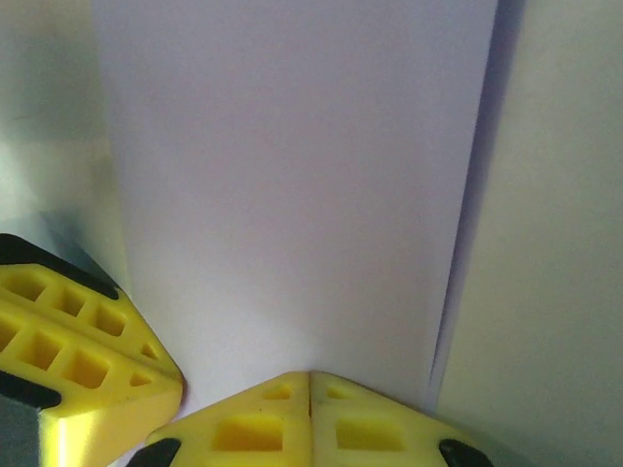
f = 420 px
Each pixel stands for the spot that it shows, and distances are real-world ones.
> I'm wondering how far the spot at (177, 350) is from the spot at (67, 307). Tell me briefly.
It comes to 37 mm.
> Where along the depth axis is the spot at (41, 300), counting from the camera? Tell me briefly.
118 mm from the camera.
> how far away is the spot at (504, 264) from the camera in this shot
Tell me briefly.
It's 63 mm away.
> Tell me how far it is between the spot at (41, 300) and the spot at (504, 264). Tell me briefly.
Just about 120 mm.
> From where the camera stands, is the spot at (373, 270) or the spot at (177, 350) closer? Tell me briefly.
The spot at (373, 270) is the nearer one.
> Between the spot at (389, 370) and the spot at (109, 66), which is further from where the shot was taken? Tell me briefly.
The spot at (109, 66) is further away.
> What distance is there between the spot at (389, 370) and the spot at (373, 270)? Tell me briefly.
roughly 20 mm
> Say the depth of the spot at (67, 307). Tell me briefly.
Maybe 128 mm.
